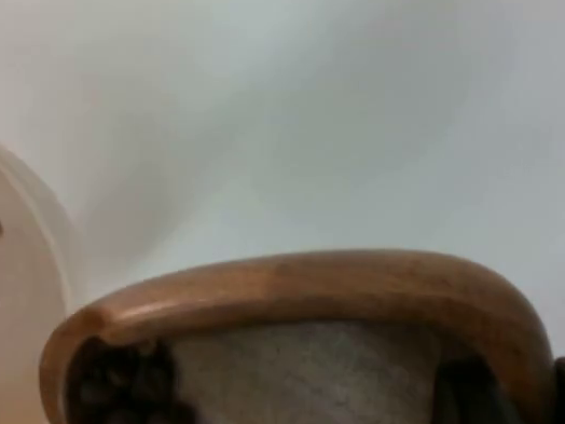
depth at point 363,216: 35 cm
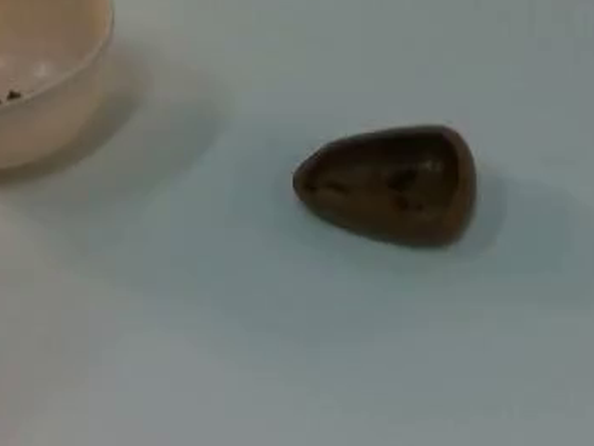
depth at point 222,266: 53 cm
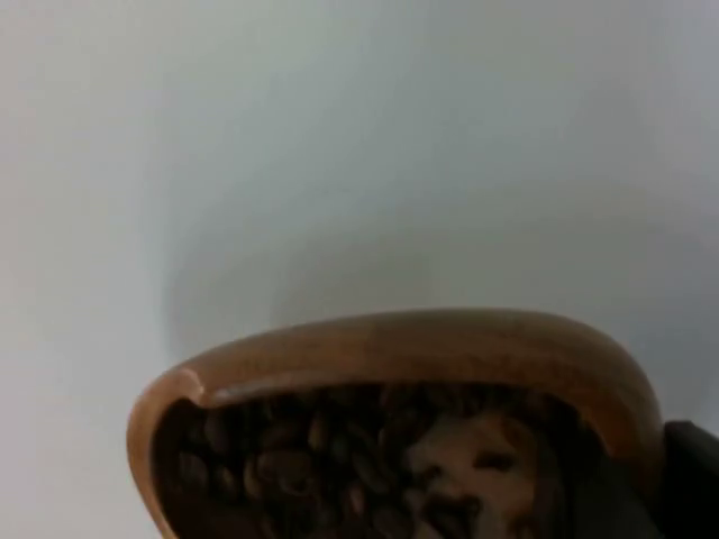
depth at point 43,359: 17 cm
